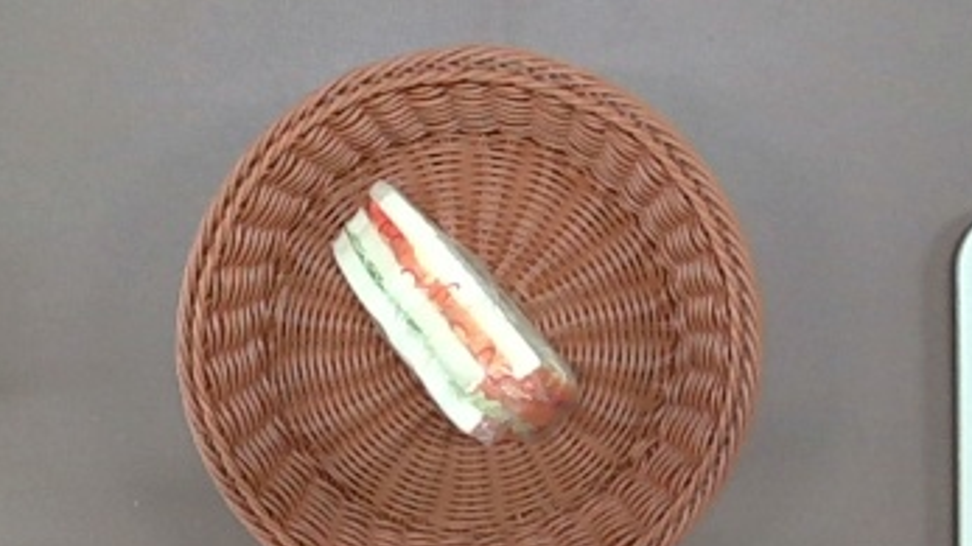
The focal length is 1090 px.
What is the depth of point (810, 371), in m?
0.60
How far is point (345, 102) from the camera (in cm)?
52.2
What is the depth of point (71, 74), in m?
0.57
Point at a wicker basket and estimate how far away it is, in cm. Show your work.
Location: (275, 488)
Edges: (177, 337), (760, 337)
Size in the image = 760 - 177 = 583 px
Physical size: about 29.2 cm
Depth = focal length * physical size / size in the image = 1090 * 29.2 / 583 = 54.6 cm
